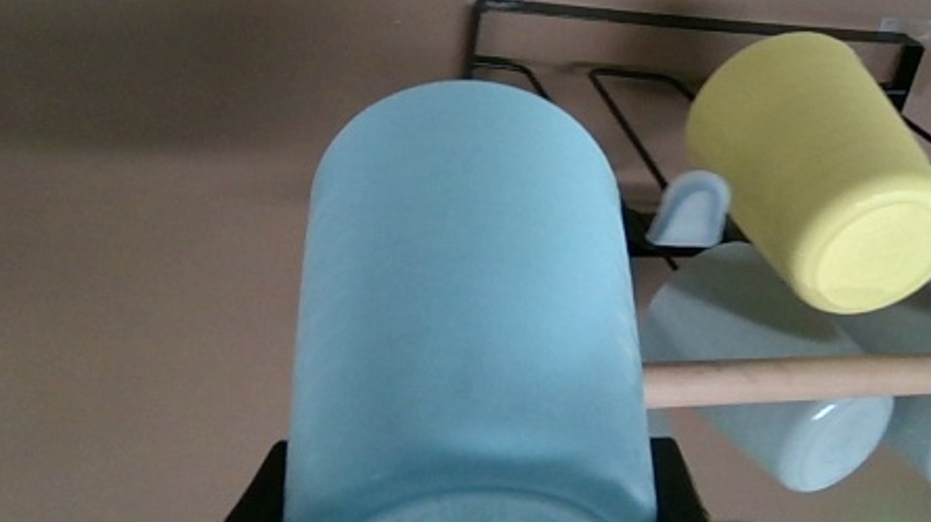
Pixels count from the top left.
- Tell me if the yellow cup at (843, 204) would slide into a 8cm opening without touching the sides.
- yep
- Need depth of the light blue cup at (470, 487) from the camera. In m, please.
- approx. 0.112m
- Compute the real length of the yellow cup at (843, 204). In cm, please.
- approx. 10.0cm
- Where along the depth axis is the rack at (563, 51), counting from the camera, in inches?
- approx. 14.8in
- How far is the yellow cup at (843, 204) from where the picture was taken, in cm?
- approx. 24.4cm
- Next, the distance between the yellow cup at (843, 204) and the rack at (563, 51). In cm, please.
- approx. 16.8cm
